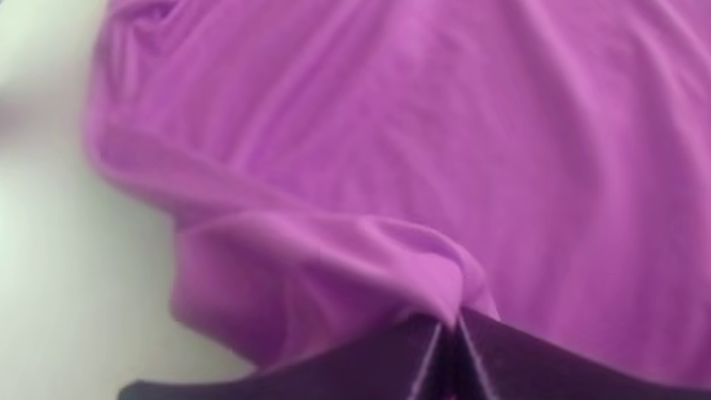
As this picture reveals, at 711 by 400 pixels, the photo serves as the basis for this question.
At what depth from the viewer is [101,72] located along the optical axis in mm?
297

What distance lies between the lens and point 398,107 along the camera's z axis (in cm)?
23.3

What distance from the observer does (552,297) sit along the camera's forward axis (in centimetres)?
17.7

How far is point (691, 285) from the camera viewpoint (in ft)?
0.48

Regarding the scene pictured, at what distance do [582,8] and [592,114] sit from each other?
7.5 cm

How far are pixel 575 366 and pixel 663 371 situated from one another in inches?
4.83

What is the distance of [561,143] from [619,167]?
30 mm

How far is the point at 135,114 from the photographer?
263 millimetres

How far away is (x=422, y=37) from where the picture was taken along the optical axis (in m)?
0.25

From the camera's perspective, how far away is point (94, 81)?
298 millimetres

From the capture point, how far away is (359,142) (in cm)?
23.1

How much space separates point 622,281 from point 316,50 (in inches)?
7.95

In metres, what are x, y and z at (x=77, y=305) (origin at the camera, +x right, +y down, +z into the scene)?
(-0.170, 0.061, 0.243)

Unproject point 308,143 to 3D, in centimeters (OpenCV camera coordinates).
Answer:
(-2.4, -2.8, 23.8)

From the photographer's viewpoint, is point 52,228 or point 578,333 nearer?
point 578,333

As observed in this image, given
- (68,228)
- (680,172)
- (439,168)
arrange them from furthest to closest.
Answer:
(68,228)
(439,168)
(680,172)

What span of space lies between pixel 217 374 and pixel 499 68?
0.20 m

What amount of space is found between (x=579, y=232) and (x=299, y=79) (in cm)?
16.8

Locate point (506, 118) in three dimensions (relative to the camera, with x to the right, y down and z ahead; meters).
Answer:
(0.071, -0.039, 0.215)

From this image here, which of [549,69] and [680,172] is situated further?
[549,69]

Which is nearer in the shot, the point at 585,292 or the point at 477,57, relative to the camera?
the point at 585,292

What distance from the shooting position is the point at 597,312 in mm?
170

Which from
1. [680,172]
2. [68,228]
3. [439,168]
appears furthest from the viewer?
[68,228]
